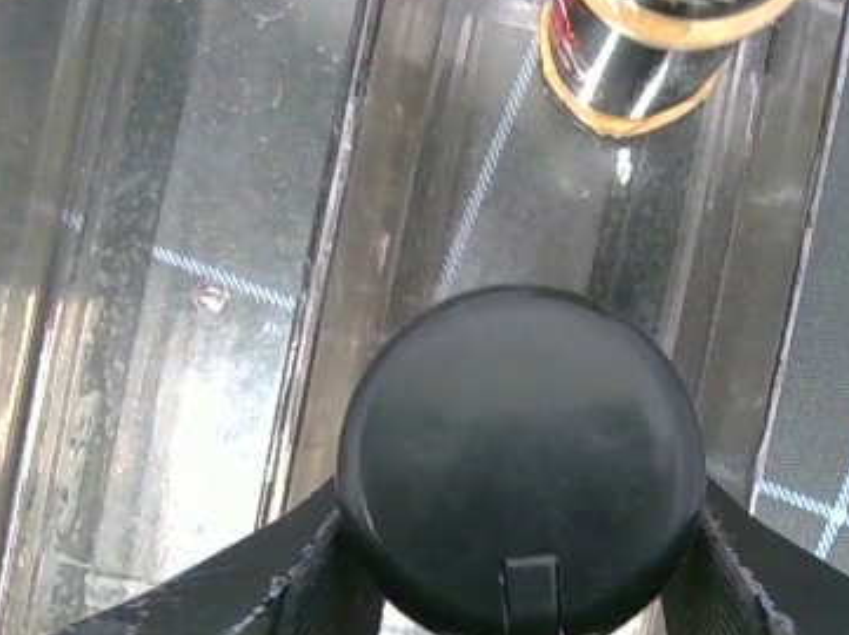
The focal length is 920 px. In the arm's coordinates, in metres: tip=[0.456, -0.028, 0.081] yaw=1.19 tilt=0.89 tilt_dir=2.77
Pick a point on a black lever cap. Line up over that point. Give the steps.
Black lever cap: pixel (523, 478)
Where the gripper would land: (522, 470)
Offset right in the image ≈ 0.003 m
Offset up in the image ≈ 0.004 m
Image right, in the arm's axes = (cos(yaw), sin(yaw)) = (cos(1.19), sin(1.19)) = (0.372, 0.928)
Image up, in the arm's axes = (-sin(yaw), cos(yaw)) = (-0.928, 0.372)
Move = offset right × image right + offset up × image up = 0.003 × (0.372, 0.928) + 0.004 × (-0.928, 0.372) = (-0.003, 0.004) m
Goal = tip + move = (0.456, -0.028) + (-0.003, 0.004) = (0.453, -0.024) m
Length of the move = √((-0.003)² + 0.004²) = 0.005 m
Lined up before moving (within 0.02 m)? 0.005 < 0.02, so yes
